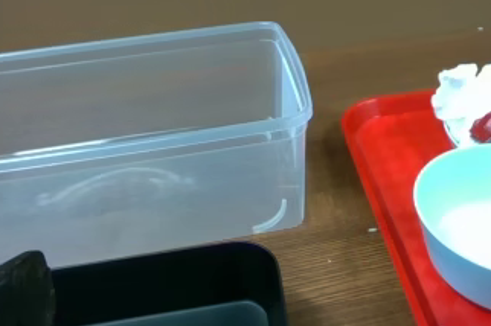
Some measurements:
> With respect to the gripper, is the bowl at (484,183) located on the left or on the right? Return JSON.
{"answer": "right"}
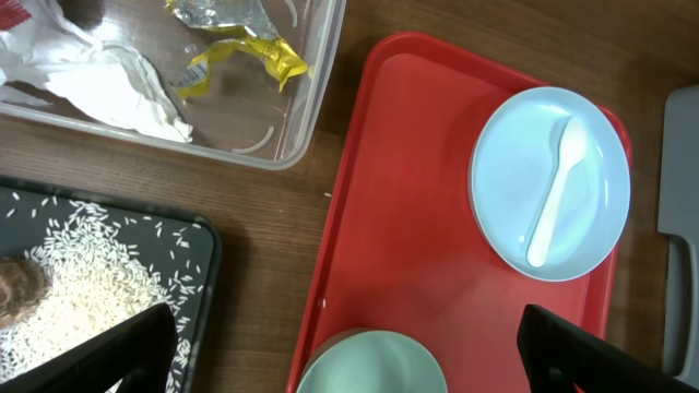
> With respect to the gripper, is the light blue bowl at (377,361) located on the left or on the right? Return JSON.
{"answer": "right"}
